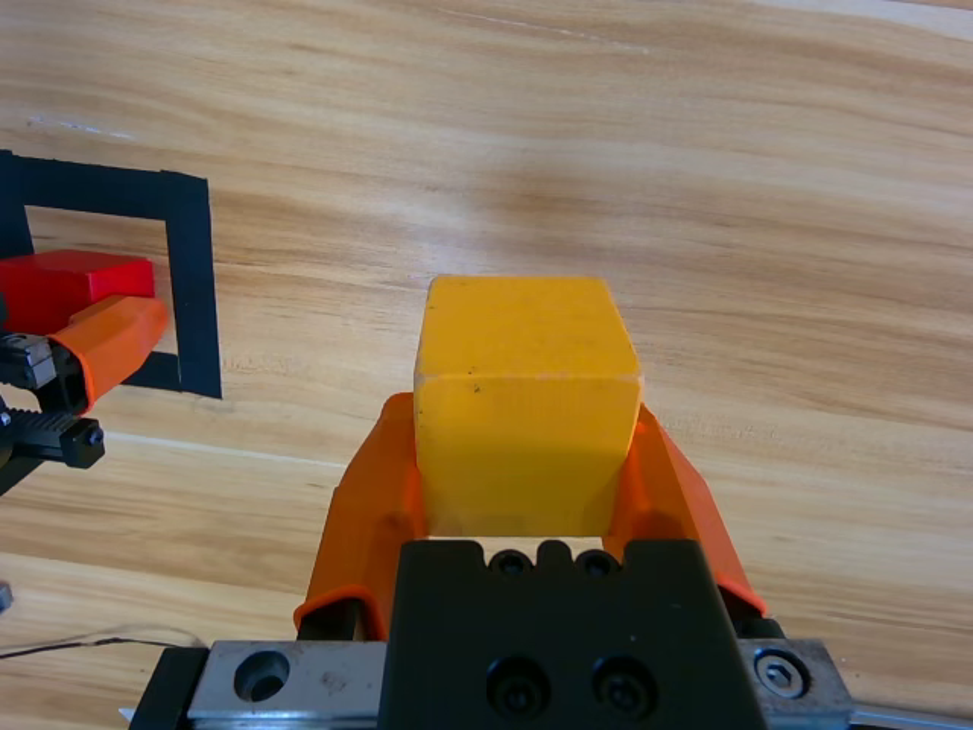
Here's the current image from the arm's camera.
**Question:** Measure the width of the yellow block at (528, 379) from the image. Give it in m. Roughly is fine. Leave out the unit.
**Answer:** 0.04

